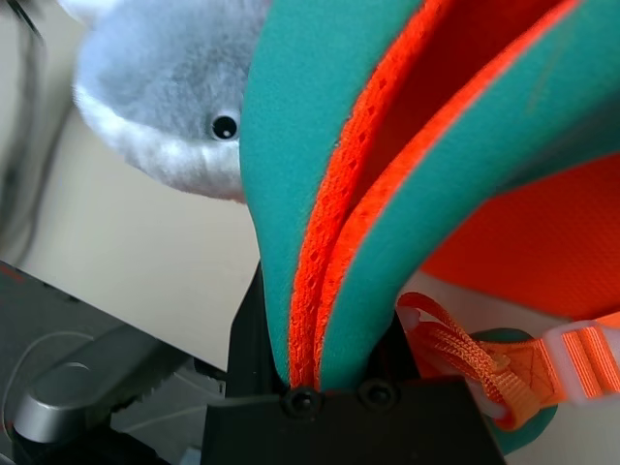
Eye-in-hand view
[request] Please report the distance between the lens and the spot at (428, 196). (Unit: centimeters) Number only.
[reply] 6
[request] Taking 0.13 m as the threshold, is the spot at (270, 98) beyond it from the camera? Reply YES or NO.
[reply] NO
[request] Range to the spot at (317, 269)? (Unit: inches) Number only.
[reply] 3
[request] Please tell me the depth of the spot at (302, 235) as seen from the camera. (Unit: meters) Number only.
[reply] 0.07
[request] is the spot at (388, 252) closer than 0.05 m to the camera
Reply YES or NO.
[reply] NO
